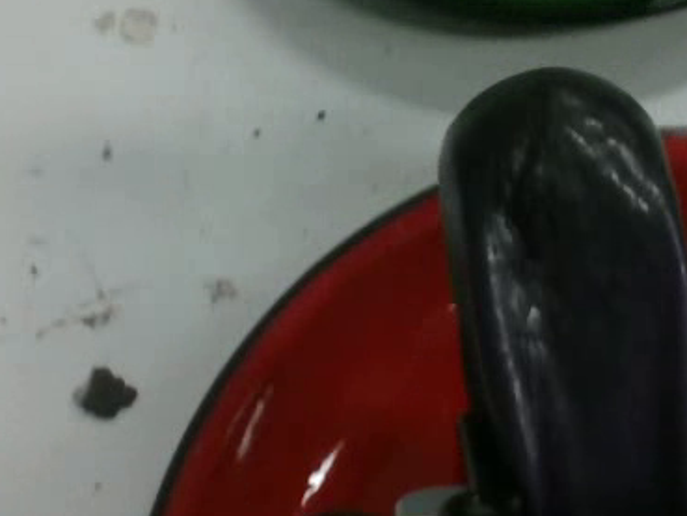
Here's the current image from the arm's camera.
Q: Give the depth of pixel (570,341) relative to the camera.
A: 150 mm.
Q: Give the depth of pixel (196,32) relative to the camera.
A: 339 mm.
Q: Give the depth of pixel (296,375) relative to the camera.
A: 263 mm.
